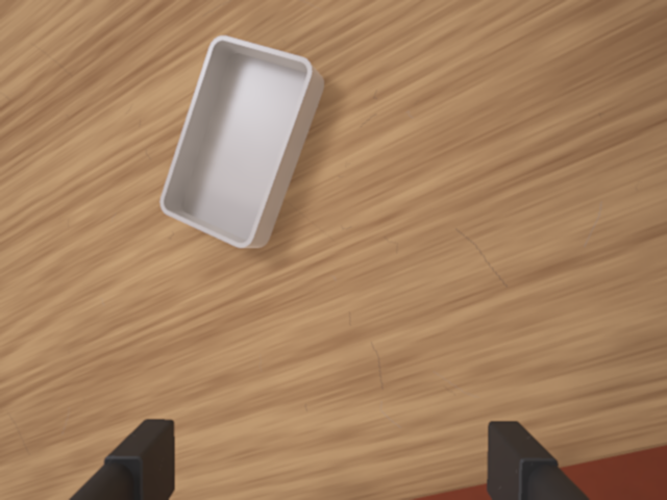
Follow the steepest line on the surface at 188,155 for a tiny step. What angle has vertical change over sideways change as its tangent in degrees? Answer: 90
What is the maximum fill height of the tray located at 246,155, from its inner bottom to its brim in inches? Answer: 0.5
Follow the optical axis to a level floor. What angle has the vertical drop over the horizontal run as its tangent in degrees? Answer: 71
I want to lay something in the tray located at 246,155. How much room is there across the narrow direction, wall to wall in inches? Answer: 2.0
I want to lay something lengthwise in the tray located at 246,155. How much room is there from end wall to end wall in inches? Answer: 3.3
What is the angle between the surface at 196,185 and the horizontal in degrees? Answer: 0
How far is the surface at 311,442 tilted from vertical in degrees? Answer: 90
